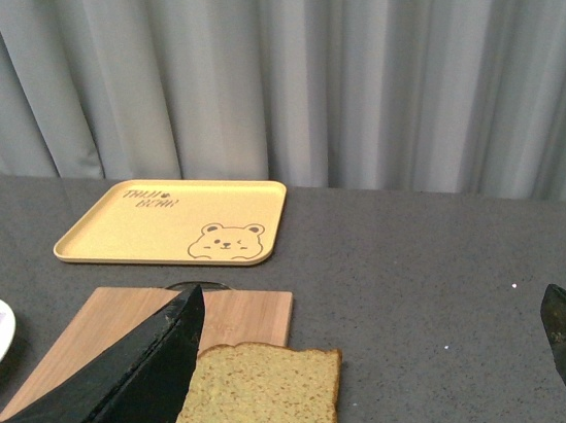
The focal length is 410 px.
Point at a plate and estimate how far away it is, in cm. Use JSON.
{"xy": [161, 222], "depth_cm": 64.8}
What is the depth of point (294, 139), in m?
0.73
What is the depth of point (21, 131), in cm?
72.9
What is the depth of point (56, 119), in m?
0.70
